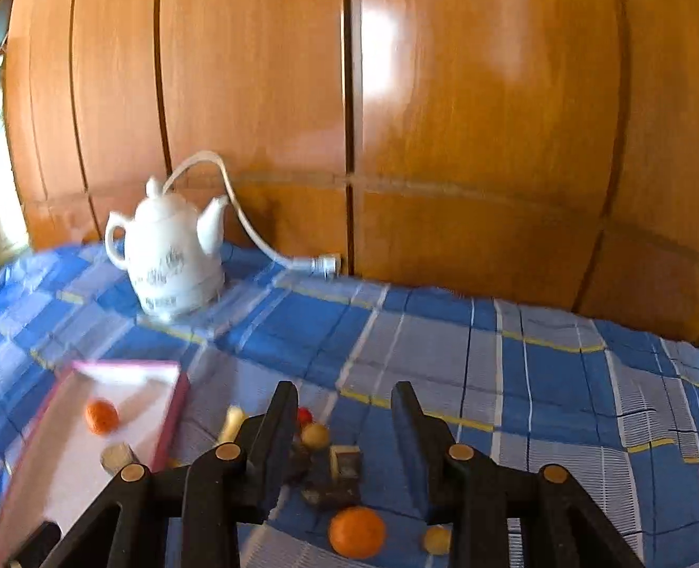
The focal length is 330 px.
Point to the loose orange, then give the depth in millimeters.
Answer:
(357, 532), 174 millimeters

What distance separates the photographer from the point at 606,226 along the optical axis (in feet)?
1.183

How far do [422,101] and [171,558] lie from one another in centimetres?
53.1

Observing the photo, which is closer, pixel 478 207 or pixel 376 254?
pixel 478 207

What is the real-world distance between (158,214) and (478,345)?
17.97 inches

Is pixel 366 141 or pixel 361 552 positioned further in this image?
pixel 366 141

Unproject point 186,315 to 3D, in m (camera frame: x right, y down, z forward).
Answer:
(-0.238, 0.043, 0.430)

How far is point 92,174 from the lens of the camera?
621 millimetres

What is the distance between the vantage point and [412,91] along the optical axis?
369mm

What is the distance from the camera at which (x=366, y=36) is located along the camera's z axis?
34.2 centimetres

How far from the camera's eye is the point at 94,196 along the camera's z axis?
2.161ft

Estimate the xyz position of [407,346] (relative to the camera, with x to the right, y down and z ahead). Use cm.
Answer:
(7.0, 7.5, 38.4)

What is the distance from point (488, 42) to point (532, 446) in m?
0.469

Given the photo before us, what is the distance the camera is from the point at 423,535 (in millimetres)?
194

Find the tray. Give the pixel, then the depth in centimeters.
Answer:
(171, 410), 26.1 centimeters

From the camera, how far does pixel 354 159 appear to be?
447 mm

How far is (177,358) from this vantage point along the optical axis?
35.6 centimetres

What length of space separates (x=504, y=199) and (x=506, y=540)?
1.437ft
